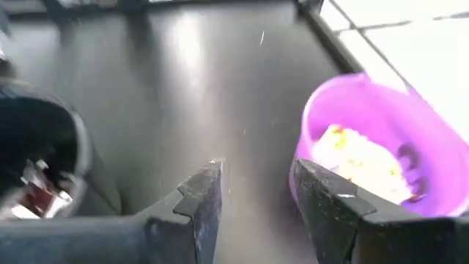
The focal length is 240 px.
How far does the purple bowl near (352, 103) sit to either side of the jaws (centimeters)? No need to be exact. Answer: 13 cm to the right.
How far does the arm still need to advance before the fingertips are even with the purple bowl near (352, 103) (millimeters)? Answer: Around 169 mm.
